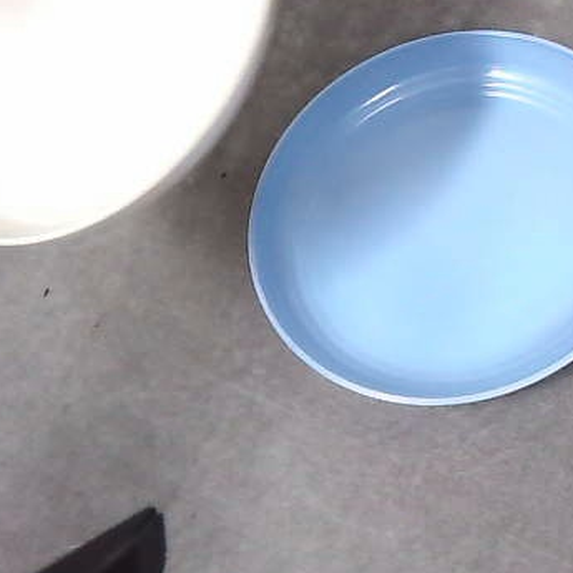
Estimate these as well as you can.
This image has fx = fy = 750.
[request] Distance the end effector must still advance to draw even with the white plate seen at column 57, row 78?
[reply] 10.6 inches
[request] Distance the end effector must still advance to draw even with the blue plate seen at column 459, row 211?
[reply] 10.7 inches
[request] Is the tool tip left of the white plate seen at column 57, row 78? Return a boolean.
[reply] false
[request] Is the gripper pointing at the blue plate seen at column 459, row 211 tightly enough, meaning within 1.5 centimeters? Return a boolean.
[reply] false
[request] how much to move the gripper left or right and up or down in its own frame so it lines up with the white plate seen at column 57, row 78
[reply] 6.1 inches to the left, then 2.5 inches up
